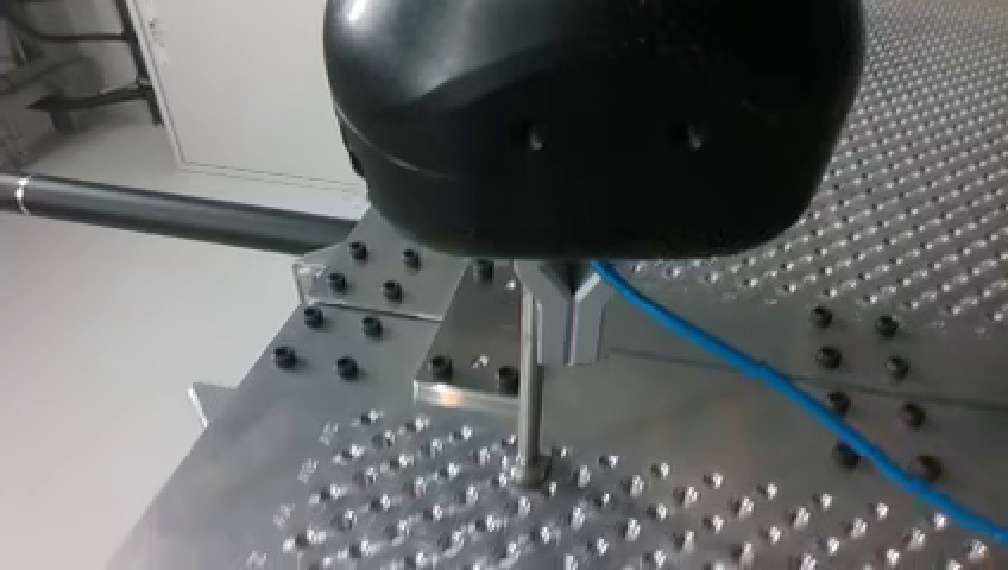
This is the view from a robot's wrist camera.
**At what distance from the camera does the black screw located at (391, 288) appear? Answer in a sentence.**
I'd say 372 millimetres.

